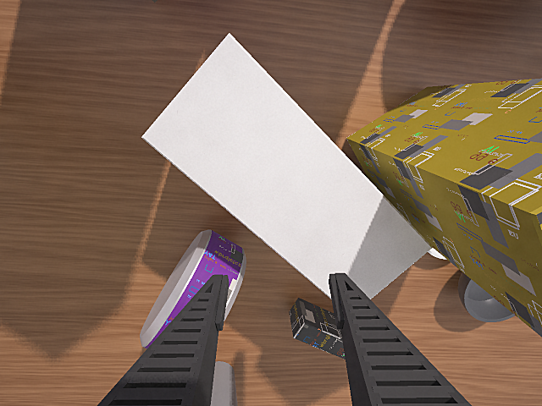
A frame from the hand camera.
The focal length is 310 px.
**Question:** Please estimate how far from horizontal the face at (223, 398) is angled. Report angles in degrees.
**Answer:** 82 degrees.

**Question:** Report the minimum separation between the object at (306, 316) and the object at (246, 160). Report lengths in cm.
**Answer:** 5cm.

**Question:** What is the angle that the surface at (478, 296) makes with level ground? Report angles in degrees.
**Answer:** 1 degree.

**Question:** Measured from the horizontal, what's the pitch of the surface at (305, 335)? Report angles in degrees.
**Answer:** 0 degrees.

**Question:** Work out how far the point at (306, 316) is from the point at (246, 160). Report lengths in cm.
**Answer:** 16cm.

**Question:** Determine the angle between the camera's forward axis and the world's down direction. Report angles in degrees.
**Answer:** 19 degrees.

